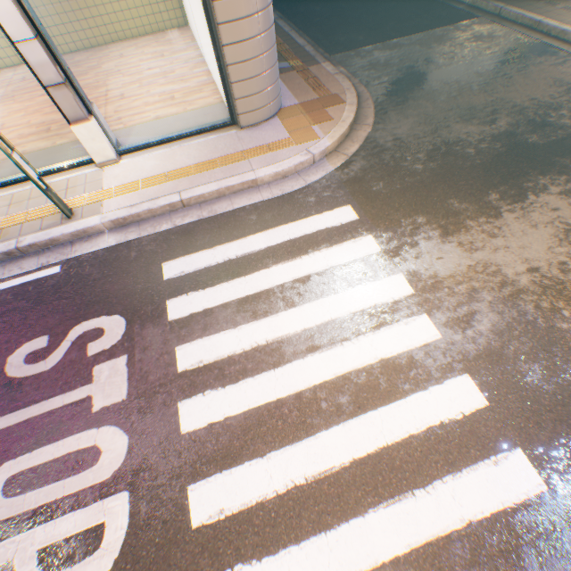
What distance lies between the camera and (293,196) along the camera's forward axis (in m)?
5.02

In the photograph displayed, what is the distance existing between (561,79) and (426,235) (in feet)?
19.0

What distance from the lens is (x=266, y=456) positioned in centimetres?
292

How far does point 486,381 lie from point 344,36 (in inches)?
410

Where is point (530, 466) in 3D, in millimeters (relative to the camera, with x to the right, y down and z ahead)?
(2290, 1690, 2670)

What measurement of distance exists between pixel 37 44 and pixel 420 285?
6.48 meters

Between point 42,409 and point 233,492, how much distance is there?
252 centimetres

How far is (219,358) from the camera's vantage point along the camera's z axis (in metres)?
3.54

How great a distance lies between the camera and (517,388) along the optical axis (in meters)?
3.04

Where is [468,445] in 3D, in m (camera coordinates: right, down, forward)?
(1.80, 1.57, 2.80)

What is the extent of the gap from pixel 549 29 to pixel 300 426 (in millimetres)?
11332

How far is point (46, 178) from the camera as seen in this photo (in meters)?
5.71

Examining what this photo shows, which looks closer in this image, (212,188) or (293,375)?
(293,375)

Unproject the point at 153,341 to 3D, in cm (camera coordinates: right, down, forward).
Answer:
(-173, 73, 375)

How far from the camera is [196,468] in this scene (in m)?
2.92

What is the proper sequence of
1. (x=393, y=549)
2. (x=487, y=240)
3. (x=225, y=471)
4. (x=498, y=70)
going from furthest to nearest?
(x=498, y=70) > (x=487, y=240) > (x=225, y=471) > (x=393, y=549)

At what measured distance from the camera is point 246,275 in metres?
4.19

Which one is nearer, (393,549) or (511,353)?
(393,549)

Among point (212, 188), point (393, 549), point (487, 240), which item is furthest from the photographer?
point (212, 188)

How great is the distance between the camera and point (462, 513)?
2.54 metres

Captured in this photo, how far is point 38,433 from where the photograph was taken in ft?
10.7

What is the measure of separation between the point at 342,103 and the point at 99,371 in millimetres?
6697

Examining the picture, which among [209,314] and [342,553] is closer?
[342,553]
